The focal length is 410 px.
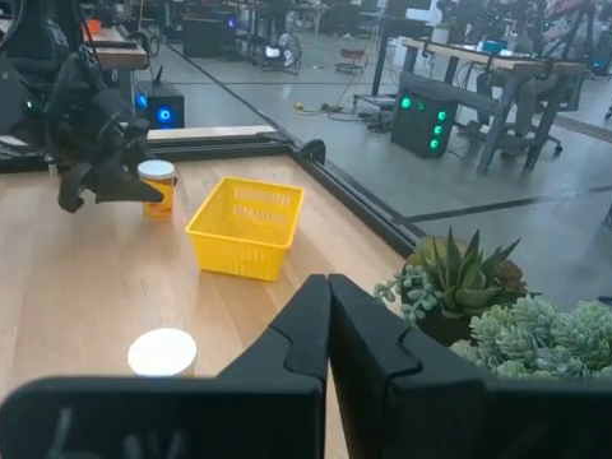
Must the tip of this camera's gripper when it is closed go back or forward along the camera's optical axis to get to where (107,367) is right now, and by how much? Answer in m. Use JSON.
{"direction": "forward", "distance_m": 0.221}

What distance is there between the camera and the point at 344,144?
3809 millimetres

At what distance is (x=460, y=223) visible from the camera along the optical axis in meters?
2.695

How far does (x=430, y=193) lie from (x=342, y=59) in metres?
2.686

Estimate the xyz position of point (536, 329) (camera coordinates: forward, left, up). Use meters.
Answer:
(0.261, -0.143, -0.062)

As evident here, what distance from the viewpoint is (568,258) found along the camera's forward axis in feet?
8.146

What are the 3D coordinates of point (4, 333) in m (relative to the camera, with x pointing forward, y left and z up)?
(0.344, 0.269, -0.093)

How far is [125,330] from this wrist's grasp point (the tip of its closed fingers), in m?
0.320

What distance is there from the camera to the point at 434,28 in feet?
12.452

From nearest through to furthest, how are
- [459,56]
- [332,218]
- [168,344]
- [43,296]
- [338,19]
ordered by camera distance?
[168,344] → [43,296] → [332,218] → [459,56] → [338,19]

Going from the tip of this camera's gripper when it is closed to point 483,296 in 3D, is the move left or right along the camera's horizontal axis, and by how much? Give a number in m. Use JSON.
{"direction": "right", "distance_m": 0.139}

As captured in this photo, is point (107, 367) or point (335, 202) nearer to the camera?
point (107, 367)

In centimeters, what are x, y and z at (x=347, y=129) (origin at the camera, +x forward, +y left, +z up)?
(426.2, -42.4, 104.1)

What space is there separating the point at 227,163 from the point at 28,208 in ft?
1.095

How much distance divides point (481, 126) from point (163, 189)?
3.875m

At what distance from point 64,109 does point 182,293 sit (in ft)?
0.840

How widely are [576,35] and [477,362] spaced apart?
4.265 meters

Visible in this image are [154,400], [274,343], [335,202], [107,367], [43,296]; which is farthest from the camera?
[335,202]

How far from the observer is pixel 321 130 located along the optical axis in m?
4.119

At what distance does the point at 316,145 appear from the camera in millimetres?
790

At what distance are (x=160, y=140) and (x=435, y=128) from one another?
10.851 ft

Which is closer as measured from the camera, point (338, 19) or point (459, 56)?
point (459, 56)

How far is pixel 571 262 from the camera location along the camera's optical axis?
2.443 meters

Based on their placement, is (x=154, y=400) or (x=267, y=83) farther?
(x=267, y=83)

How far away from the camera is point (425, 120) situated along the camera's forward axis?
371.9 cm

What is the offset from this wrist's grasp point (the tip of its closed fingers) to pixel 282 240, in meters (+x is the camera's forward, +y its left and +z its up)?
(0.425, 0.035, 0.004)

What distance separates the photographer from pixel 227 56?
5128mm
